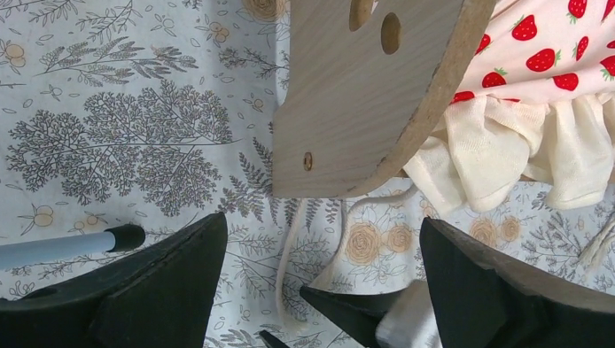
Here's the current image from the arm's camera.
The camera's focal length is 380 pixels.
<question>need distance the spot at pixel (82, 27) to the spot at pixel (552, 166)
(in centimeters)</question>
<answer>35.6 centimeters</answer>
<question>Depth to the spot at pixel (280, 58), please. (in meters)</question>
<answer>0.343 meters</answer>
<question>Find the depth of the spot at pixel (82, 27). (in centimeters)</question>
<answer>29.5 centimeters</answer>
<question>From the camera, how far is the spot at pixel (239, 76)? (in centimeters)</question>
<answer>33.0 centimeters</answer>
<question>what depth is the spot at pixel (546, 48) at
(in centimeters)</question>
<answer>22.6 centimeters</answer>
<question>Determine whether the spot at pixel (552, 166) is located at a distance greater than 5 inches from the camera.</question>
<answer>yes</answer>
